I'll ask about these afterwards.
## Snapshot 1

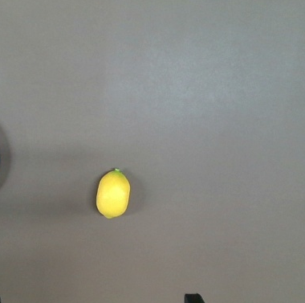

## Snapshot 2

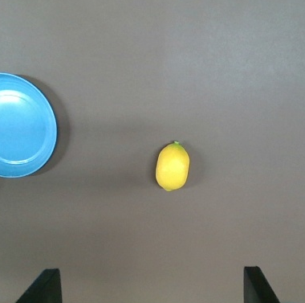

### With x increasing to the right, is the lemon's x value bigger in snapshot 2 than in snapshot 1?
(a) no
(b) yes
b

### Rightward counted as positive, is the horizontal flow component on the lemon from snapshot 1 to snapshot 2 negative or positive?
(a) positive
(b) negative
a

